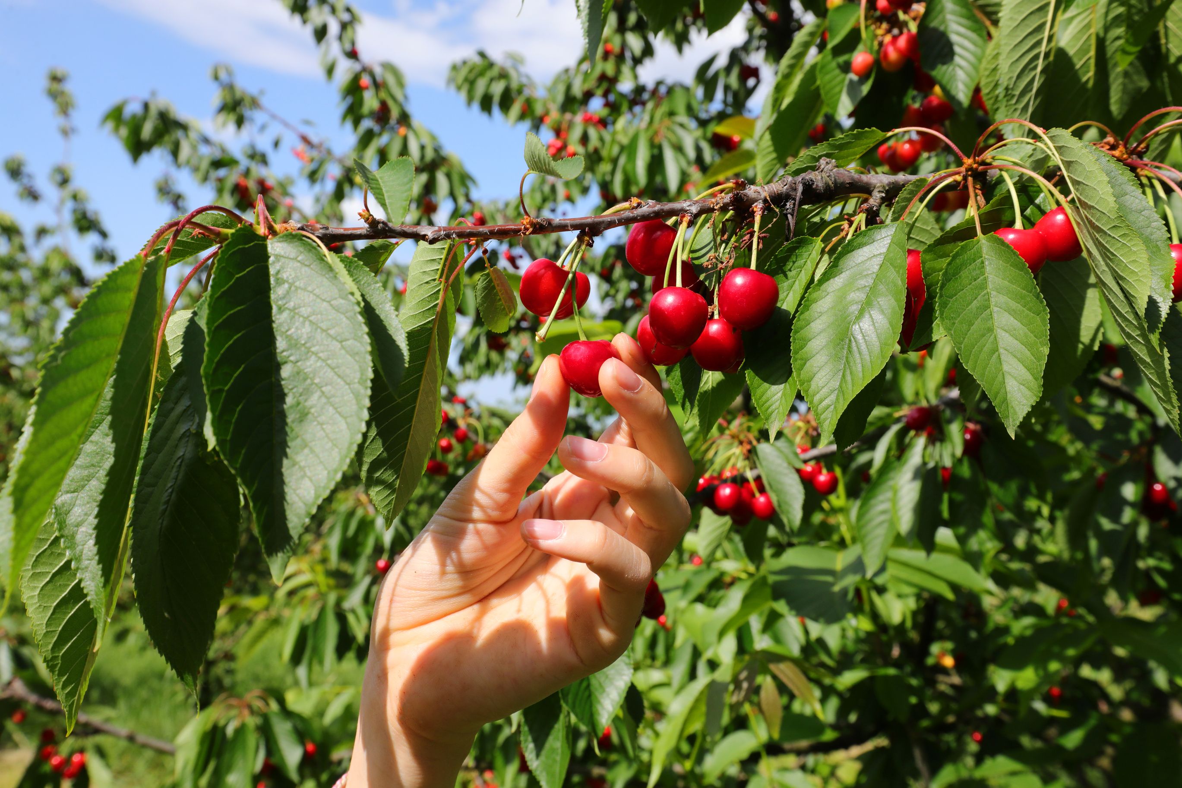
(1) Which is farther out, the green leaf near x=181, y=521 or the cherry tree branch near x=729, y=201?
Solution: It would be the cherry tree branch.
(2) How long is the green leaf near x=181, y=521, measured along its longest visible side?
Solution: Maybe 0.106 meters.
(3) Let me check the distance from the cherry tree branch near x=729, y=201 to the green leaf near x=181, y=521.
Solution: Around 0.228 meters.
